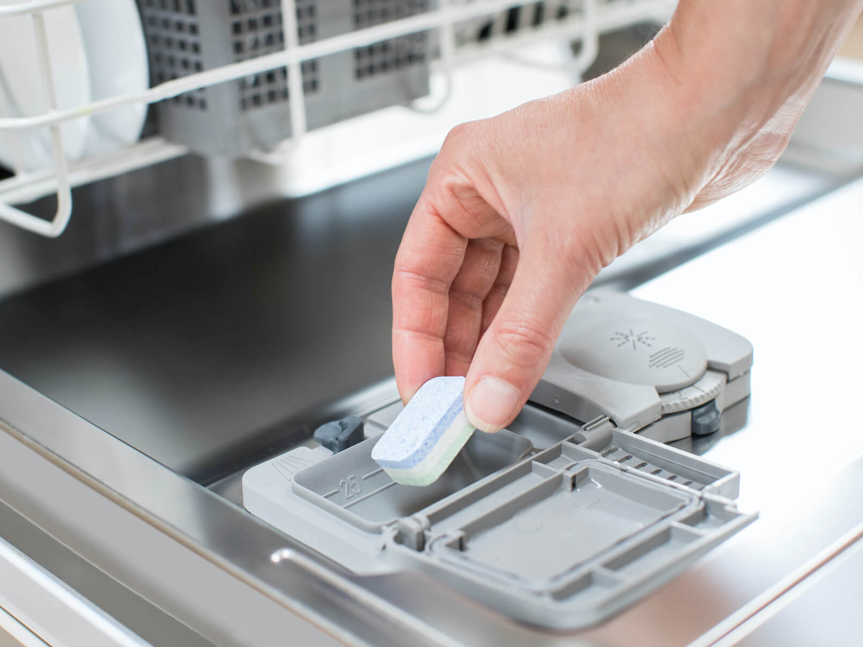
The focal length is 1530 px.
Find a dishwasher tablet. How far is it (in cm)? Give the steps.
Position in the image: (426, 434)
Edge pixels: (395, 480), (463, 376)
Apparent span = √((463 − 395)² + (480 − 376)²) = 124 px
Actual span ≈ 3.6 cm
Depth = focal length × actual span / apparent span = 1530 × 3.6 / 124 = 44.4 cm
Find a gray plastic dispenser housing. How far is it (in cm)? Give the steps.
Position in the image: (541, 480)
Edge pixels: (309, 545), (739, 384)
Apparent span = √((739 − 309)² + (545 − 384)²) = 459 px
Actual span ≈ 12.9 cm
Depth = focal length × actual span / apparent span = 1530 × 12.9 / 459 = 43.0 cm
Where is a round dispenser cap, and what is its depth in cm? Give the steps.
Position in the image: (637, 353)
Edge pixels: (559, 343), (705, 362)
Apparent span = √((705 − 559)² + (362 − 343)²) = 147 px
Actual span ≈ 4.9 cm
Depth = focal length × actual span / apparent span = 1530 × 4.9 / 147 = 51.0 cm
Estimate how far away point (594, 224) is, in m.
0.449
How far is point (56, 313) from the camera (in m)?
0.622
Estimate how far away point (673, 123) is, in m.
0.439
